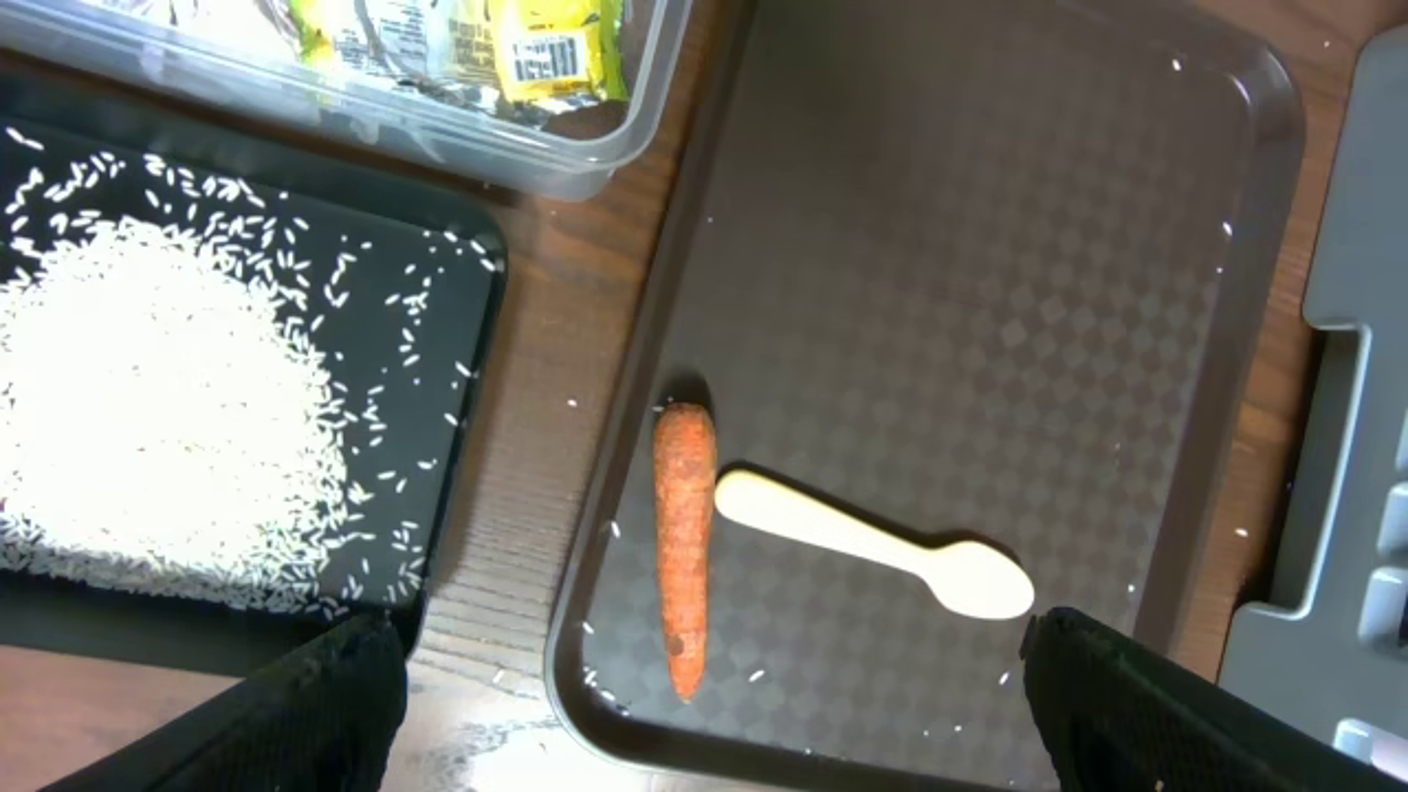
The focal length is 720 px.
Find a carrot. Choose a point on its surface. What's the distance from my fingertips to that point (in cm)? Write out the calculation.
Where the fingertips would meet: at (702, 650), depth ≈ 9.5 cm
Carrot: at (687, 454), depth ≈ 29.0 cm
Ahead = object depth − fingertip depth = 29.0 − 9.5 = 19.5 cm
Right of the fingertips ≈ -0.8 cm
Down from the fingertips ≈ -1.1 cm
Total distance = √(ahead² + right² + down²) = √(19.5² + (-0.8)² + (-1.1)²) = 19.5 cm
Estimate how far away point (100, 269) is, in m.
0.270
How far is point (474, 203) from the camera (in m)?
0.297
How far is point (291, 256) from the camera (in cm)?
28.3
